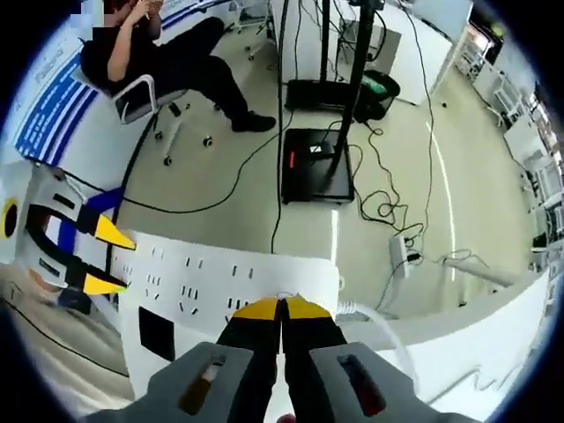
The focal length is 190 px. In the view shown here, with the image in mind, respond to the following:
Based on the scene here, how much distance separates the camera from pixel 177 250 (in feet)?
0.453

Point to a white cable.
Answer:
[382,324]

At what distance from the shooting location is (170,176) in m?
1.059

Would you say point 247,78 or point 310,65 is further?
point 247,78

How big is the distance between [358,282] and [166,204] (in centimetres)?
116.7

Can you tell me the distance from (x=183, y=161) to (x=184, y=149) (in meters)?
0.108

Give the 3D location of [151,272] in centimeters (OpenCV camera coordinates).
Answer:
(-11.7, 5.2, 13.2)

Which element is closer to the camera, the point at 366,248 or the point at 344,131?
the point at 344,131

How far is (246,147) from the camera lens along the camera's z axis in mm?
1050

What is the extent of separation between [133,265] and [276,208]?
817mm

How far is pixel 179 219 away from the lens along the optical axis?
3.186ft

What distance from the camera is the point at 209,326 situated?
0.115m

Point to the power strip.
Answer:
(211, 271)

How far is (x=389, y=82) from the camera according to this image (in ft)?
2.687

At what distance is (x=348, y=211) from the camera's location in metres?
0.889

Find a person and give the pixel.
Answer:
(167, 62)

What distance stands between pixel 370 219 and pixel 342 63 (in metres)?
1.377

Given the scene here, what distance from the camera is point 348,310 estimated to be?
0.123 m

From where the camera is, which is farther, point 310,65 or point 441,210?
point 310,65

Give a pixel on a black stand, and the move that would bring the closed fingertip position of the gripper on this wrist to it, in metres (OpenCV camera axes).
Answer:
[322,88], offset (0.279, -0.934, 0.928)

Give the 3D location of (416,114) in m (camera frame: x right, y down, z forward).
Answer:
(1.088, -0.811, 1.035)
